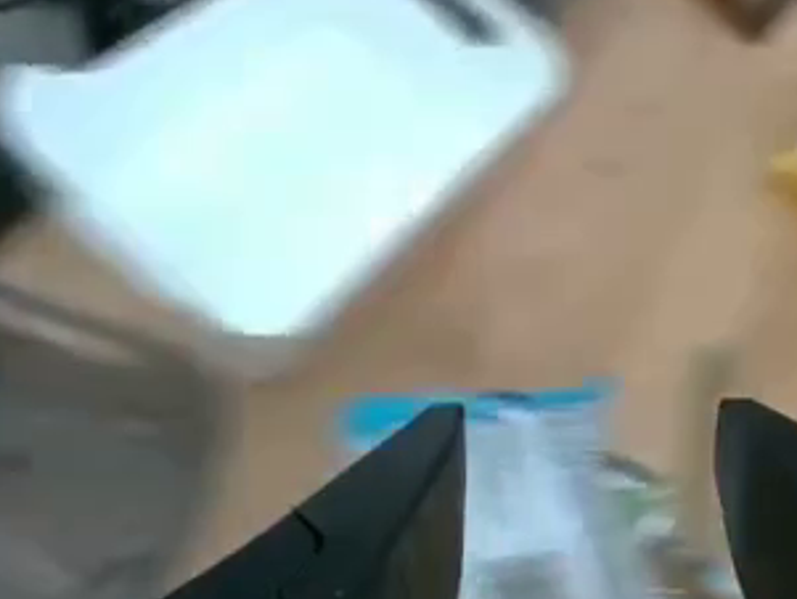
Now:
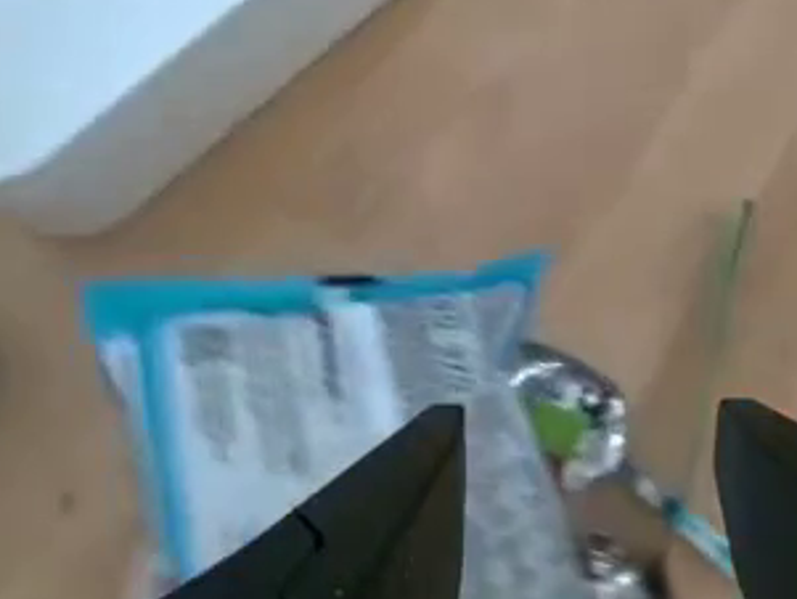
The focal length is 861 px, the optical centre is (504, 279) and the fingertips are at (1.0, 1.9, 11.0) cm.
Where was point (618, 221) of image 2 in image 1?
[640, 356]
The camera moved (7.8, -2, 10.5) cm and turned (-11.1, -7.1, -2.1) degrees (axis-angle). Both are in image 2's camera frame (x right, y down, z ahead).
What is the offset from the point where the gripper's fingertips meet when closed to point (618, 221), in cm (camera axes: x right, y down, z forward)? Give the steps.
In image 1: (640, 356)
Lens distortion: small
With the camera's turn undone = (640, 356) rotated by (11.1, 7.1, 2.1) degrees = (753, 195)
Disparity in x = 753 − 618 = 135 px
Pixels from centre = 753 − 504 = 249 px
Depth = (focal length × move right − pixels from centre × move ahead) / disparity = (861 × 7.8 − 249 × 10.5) / 135 = (6715.8 − 2614.5) / 135 = 4101.3 / 135 = 30.4 cm
Right of the camera = (x − centre x) × depth / focal length = (618 − 504) × 30.4 / 861 = 4.0 cm
Down from the camera = (y − centre y) × depth / focal length = (221 − 279) × 30.4 / 861 = -2.0 cm
From the fingertips = (right, down, depth) − fingertips = (4.0, -2.0, 30.4) − (1.0, 1.9, 11.0) = (3.0, -3.9, 19.4) cm
Is that point where the fingertips would close? no
